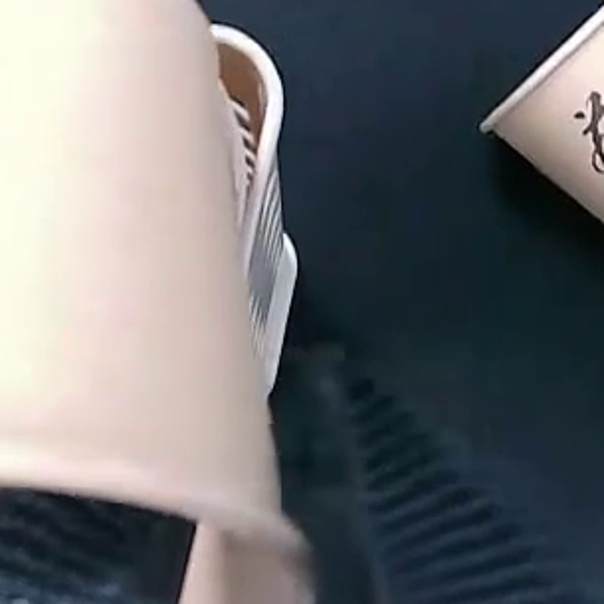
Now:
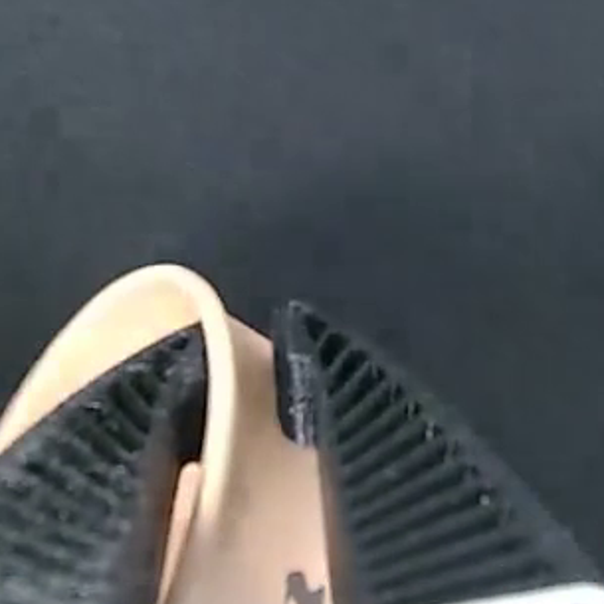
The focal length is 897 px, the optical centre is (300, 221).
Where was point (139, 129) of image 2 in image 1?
hidden
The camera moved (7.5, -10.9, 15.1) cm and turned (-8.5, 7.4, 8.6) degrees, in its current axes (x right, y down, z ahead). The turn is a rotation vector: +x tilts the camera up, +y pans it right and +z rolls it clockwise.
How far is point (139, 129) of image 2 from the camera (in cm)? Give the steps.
In image 1: hidden, so can't triangulate
Estimated depth ~ 17.3 cm
